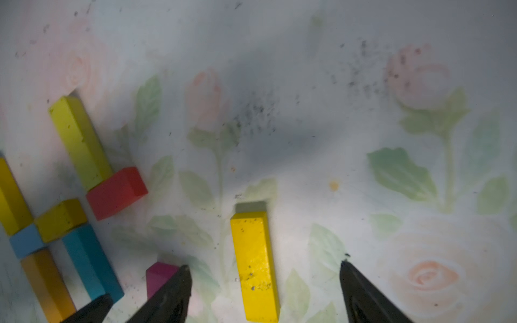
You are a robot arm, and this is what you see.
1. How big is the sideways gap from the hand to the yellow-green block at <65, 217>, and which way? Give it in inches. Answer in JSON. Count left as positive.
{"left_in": 9}
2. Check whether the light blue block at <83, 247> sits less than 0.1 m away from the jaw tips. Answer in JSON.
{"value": false}
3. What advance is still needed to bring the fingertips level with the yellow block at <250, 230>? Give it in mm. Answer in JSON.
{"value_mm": 50}
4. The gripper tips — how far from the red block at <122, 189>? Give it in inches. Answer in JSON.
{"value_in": 6}
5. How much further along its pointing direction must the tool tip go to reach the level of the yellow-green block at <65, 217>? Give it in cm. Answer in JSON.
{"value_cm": 9}
